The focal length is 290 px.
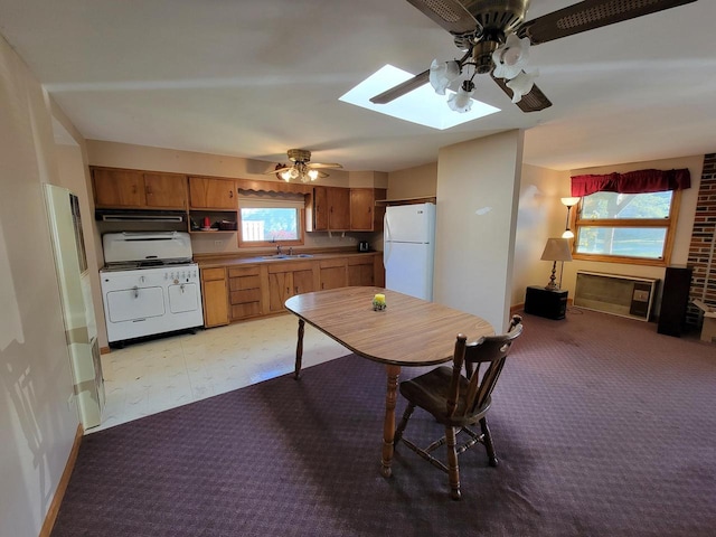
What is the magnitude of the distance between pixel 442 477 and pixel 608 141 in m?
3.86

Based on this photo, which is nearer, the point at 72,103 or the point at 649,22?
the point at 649,22

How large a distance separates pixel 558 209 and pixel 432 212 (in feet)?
9.46

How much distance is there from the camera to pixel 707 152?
373cm

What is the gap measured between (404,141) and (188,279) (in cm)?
309

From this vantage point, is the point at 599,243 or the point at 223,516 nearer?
the point at 223,516

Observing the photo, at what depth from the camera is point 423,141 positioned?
11.0ft

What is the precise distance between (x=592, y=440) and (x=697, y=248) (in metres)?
3.90

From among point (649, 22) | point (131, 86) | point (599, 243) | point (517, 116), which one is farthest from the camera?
point (599, 243)

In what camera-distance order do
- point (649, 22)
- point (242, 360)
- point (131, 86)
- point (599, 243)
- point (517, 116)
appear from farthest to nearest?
point (599, 243) > point (242, 360) > point (517, 116) > point (131, 86) > point (649, 22)

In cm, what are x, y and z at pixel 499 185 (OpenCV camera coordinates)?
(150, -88, 307)

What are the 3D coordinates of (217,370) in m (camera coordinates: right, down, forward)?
(-1.37, 1.00, 2.83)

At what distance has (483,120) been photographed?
2656 mm

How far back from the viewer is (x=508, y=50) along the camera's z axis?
3.41ft

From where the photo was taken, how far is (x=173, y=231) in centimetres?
387

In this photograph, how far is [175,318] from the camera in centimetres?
353

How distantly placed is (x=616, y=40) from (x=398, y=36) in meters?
1.11

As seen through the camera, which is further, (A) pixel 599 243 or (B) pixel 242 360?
(A) pixel 599 243

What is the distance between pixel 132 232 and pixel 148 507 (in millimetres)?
3197

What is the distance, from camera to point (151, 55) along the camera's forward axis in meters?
1.64

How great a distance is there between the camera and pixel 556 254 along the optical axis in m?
4.39

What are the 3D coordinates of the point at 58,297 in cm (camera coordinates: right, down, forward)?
(-189, 18, 184)

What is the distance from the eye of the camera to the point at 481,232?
328 centimetres
